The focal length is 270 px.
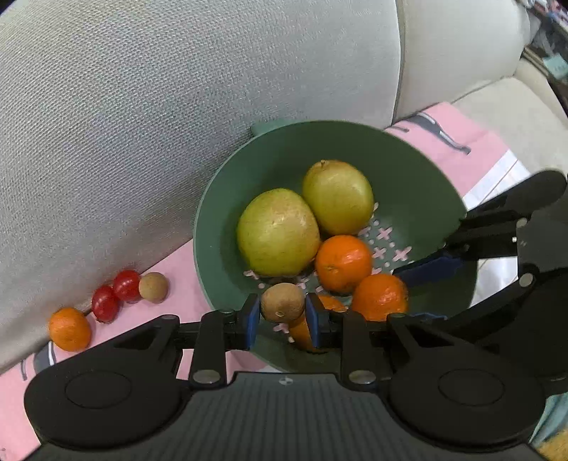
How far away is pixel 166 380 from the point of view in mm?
55

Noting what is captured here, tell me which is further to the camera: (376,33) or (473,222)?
(376,33)

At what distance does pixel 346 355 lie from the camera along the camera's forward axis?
7.1cm

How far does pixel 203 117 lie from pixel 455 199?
198 millimetres

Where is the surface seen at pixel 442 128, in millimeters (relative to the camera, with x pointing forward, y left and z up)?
(296, -212, 150)

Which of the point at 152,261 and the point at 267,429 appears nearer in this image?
the point at 267,429

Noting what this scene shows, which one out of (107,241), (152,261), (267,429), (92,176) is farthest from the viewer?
(152,261)

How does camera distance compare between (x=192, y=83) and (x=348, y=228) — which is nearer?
(x=192, y=83)

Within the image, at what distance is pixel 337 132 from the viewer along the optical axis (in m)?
0.201

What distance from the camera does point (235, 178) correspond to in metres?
0.188

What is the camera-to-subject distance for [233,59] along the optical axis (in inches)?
6.10

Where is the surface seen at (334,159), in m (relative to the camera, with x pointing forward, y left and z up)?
(0.216, -0.039, 0.067)

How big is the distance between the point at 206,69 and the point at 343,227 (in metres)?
0.156

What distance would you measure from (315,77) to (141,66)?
14.4cm

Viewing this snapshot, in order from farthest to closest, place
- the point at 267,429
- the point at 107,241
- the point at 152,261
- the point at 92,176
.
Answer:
1. the point at 152,261
2. the point at 107,241
3. the point at 92,176
4. the point at 267,429

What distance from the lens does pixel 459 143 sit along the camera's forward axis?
28.2 cm

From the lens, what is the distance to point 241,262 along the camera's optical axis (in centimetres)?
20.6

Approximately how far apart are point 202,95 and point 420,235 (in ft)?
0.679

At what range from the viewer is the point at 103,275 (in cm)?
19.7

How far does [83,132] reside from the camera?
0.123 meters

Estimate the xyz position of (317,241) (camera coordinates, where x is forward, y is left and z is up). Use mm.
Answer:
(198, -22, -3)

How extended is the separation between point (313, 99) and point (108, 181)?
184mm

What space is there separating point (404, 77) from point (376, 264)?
0.764 ft
